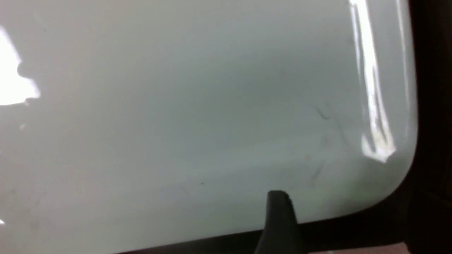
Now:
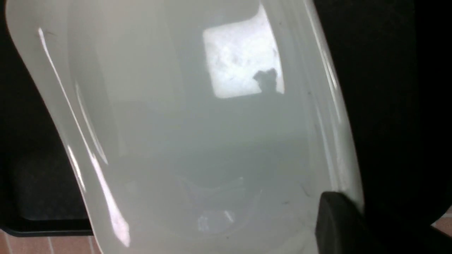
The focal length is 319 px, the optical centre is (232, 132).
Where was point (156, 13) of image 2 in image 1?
out of view
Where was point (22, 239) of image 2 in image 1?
out of view
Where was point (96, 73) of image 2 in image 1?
out of view
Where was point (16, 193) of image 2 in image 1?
out of view
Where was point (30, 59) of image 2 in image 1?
out of view
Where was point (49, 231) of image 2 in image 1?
out of view
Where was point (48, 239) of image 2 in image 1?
out of view
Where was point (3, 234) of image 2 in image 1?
out of view
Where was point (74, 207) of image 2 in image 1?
out of view
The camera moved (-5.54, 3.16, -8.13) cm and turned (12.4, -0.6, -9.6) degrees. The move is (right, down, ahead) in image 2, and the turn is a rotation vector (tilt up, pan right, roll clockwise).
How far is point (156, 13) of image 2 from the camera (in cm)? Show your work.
Match in image 1: out of view, so can't triangulate
Depth by eye ≈ 23.5 cm
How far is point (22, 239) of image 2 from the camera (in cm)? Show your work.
Match in image 1: out of view, so can't triangulate
Depth by eye ≈ 32.4 cm
